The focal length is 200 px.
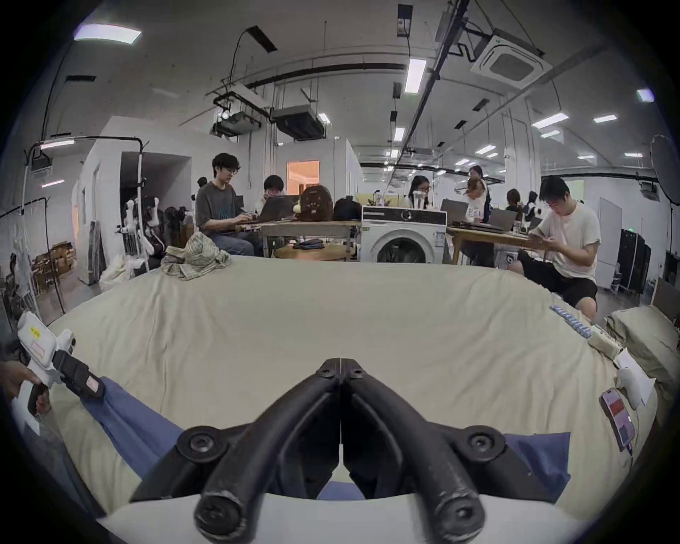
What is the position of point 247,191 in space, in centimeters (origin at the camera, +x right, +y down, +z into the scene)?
(-286.5, -247.9, 548.3)

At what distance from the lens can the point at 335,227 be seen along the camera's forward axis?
1411 millimetres

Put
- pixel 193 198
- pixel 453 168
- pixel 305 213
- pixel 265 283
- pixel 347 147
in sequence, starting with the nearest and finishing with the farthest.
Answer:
pixel 265 283 → pixel 305 213 → pixel 193 198 → pixel 347 147 → pixel 453 168

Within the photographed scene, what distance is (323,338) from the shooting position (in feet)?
1.295

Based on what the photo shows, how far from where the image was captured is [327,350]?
361mm

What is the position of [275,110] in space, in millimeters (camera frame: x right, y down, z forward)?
(-1711, -4279, 4039)

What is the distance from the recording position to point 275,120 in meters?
4.169

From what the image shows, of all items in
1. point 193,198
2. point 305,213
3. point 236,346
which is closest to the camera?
point 236,346

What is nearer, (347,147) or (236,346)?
(236,346)

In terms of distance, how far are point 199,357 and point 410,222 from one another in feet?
4.237

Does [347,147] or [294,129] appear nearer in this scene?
[294,129]

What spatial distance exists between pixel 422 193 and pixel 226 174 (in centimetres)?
158.8

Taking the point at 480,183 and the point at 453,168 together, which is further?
the point at 453,168

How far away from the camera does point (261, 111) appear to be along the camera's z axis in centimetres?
402.2

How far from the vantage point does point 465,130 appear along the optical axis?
5.633 metres

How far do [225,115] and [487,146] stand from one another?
8.293m

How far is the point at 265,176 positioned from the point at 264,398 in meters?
6.443

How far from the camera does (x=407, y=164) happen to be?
6.935 metres

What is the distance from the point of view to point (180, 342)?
32.7 centimetres

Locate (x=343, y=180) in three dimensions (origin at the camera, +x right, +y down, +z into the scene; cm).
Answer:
(9.5, -285.2, 583.1)

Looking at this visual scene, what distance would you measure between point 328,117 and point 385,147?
8.089 ft

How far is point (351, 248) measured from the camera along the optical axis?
1623 mm

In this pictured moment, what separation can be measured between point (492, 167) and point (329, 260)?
7.978 m
